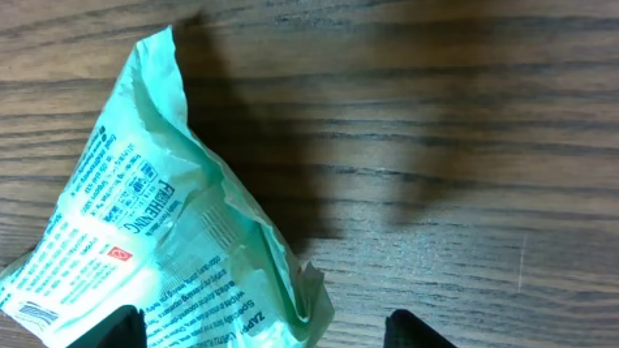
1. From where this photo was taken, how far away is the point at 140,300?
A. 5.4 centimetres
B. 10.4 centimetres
B.
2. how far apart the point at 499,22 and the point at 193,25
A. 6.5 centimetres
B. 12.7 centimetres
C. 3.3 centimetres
A.
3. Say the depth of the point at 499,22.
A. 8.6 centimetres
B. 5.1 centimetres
A.
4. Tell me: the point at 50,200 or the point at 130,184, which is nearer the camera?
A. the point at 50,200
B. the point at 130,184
B.
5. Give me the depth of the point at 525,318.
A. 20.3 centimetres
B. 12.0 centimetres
B.
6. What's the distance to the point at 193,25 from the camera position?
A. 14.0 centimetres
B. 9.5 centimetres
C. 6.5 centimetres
B.
